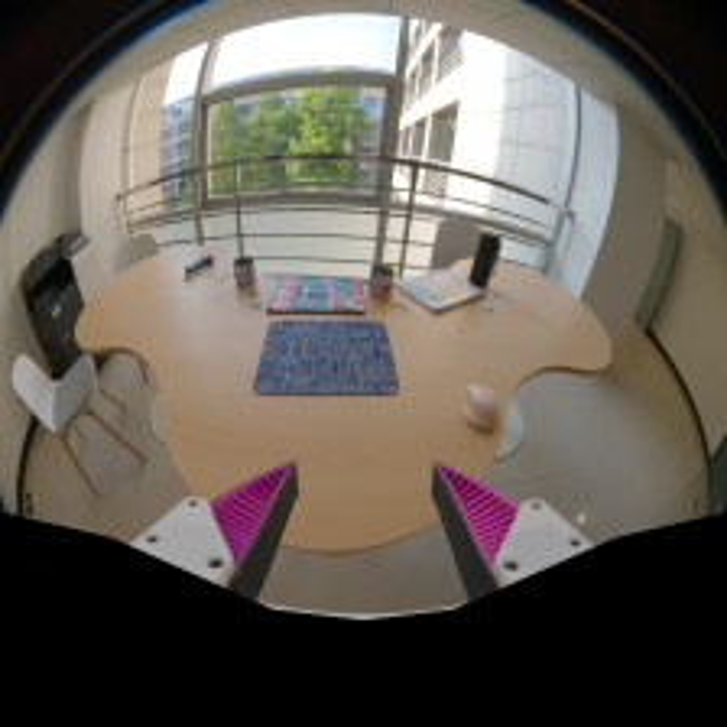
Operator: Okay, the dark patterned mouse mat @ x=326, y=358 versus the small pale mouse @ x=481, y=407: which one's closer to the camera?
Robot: The small pale mouse
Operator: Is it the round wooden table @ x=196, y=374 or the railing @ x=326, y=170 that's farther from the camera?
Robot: The railing
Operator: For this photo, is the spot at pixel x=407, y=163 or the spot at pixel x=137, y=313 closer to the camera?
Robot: The spot at pixel x=137, y=313
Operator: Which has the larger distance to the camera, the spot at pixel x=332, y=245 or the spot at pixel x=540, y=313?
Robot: The spot at pixel x=332, y=245
